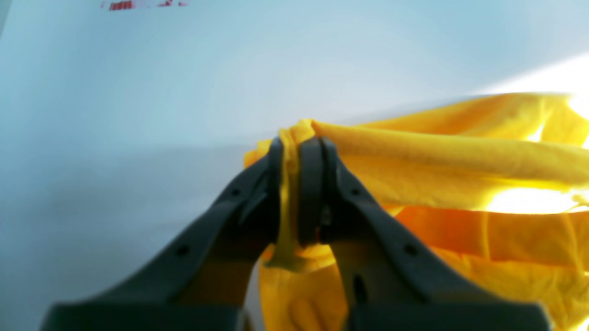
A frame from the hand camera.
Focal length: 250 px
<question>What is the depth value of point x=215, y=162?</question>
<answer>8.0 inches</answer>
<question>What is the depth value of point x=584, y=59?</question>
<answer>6.9 inches</answer>
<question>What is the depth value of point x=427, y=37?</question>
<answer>7.5 inches</answer>
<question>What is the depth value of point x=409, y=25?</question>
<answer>7.6 inches</answer>
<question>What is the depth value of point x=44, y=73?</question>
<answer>9.3 inches</answer>
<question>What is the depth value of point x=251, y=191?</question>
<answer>3.4 inches</answer>
